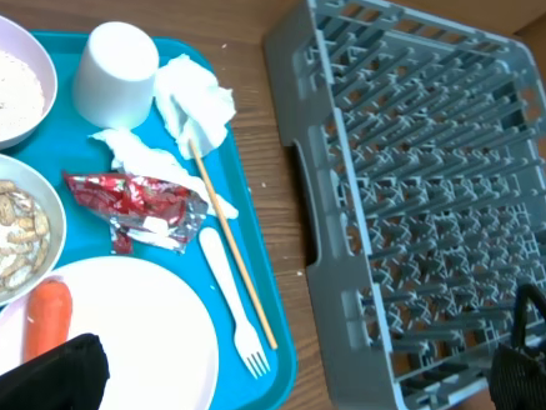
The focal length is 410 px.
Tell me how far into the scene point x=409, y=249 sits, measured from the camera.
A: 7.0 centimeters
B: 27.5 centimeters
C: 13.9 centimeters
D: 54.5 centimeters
D: 54.5 centimeters
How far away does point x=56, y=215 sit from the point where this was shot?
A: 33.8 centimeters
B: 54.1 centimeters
A: 33.8 centimeters
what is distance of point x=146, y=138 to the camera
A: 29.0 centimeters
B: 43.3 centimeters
B: 43.3 centimeters
